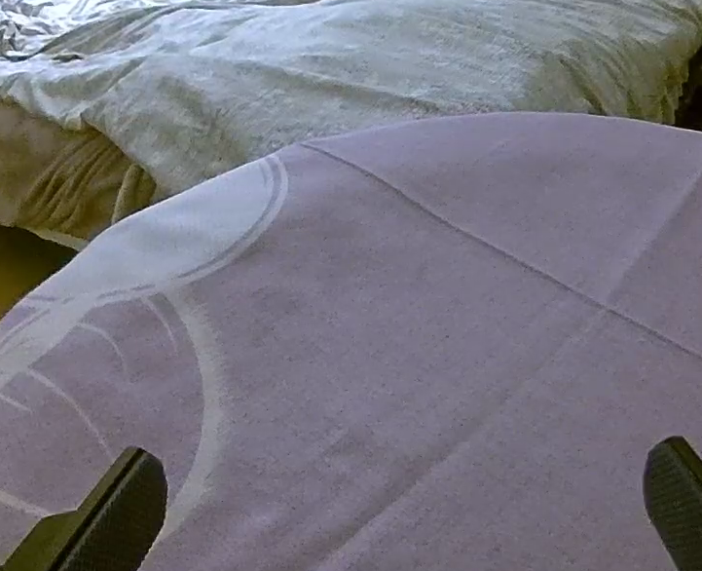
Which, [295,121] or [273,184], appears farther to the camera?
[295,121]

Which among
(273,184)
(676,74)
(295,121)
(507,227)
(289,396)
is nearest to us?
(289,396)

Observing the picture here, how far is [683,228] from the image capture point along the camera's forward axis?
25.6 centimetres

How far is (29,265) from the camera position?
127.2 centimetres

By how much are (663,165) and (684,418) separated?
175 millimetres

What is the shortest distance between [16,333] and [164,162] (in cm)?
38.8

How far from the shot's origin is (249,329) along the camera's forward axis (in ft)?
0.753

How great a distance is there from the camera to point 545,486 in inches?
6.61

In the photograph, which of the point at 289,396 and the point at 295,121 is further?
the point at 295,121

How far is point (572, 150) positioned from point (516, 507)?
0.221 m

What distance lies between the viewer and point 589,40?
713mm

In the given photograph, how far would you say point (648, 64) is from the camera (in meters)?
0.776

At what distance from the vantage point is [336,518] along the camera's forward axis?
0.167 metres

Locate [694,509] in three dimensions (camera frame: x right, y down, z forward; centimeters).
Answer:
(5.5, 3.7, 8.2)

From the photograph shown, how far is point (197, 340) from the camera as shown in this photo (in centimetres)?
22.6

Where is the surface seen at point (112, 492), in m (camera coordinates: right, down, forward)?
(-0.041, 0.035, 0.092)

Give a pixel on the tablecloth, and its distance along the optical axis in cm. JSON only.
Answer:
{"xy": [419, 374], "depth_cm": 20.8}

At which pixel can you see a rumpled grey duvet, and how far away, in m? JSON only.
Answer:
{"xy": [341, 23], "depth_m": 0.709}

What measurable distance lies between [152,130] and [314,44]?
0.214 m
